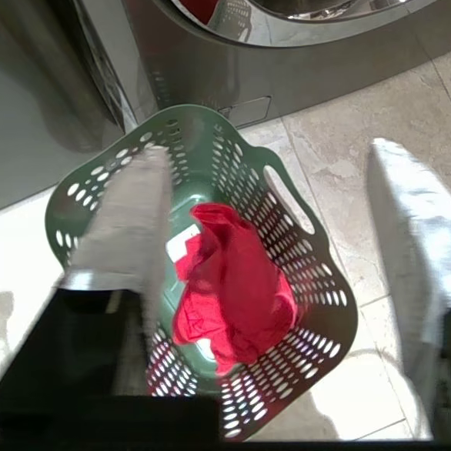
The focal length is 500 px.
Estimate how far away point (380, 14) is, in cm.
56.5
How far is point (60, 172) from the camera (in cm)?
86.7
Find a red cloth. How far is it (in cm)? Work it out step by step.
Pixel: (237, 309)
Endpoints: (187, 241), (258, 356)
Size in pixels = √((258 - 187)² + (356 - 241)²) = 135 px
Physical size ≈ 21.7 cm
Depth = focal length × physical size / size in pixels = 500 × 21.7 / 135 = 80.4 cm
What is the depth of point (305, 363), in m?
0.650
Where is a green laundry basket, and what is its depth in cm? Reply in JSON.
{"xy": [254, 390], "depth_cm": 68.1}
